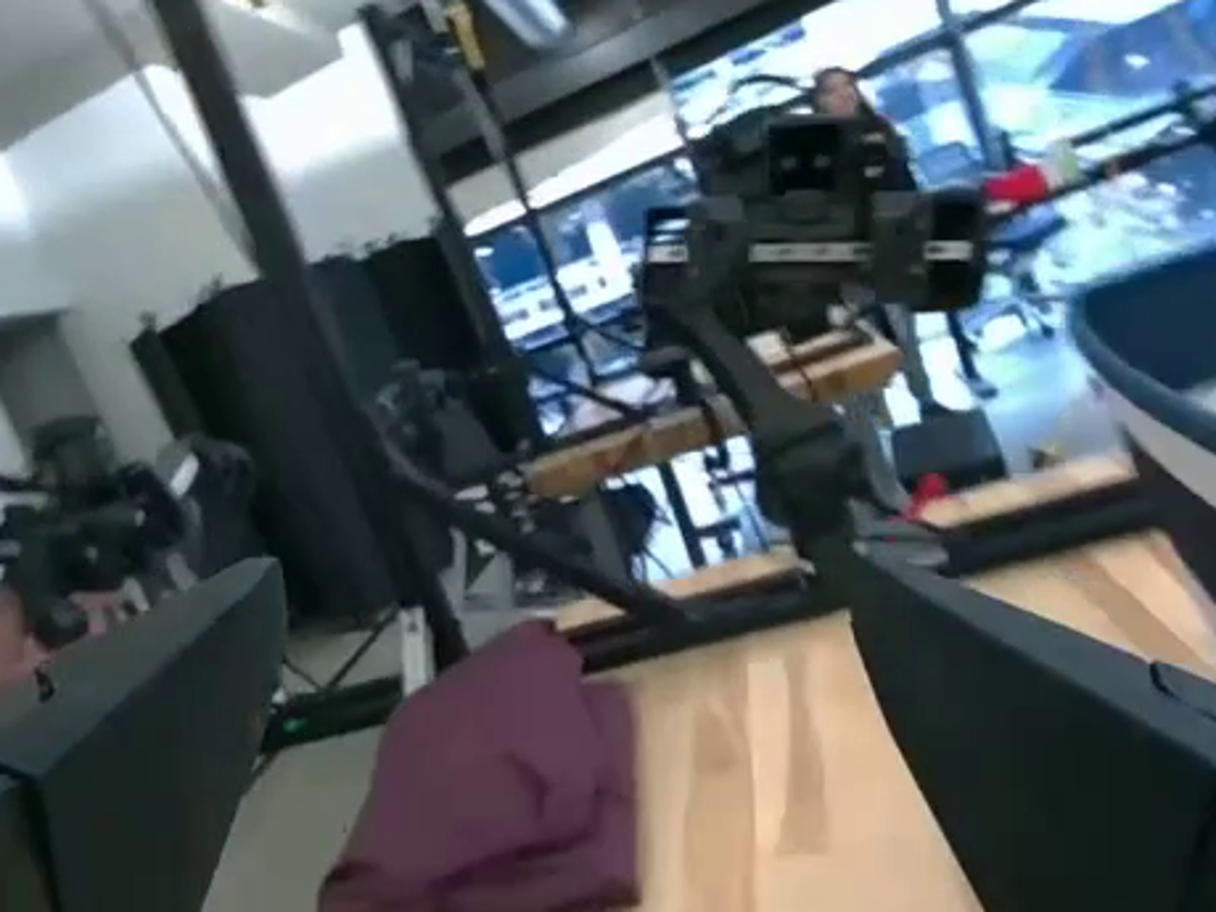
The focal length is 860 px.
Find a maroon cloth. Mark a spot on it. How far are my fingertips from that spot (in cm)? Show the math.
Where the fingertips would meet: pixel (594, 611), depth ~ 10.9 cm
Maroon cloth: pixel (490, 855), depth ~ 47.5 cm
Forward = object depth - fingertip depth = 47.5 - 10.9 = 36.6 cm
Right of the fingertips ~ -2.2 cm
Down from the fingertips ~ 19.8 cm
Straight-line distance = sqrt(forward**2 + right**2 + down**2) = sqrt(36.6**2 + (-2.2)**2 + 19.8**2) = 41.7 cm
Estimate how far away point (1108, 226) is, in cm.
343.5
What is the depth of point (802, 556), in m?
0.727
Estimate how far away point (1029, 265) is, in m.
3.506
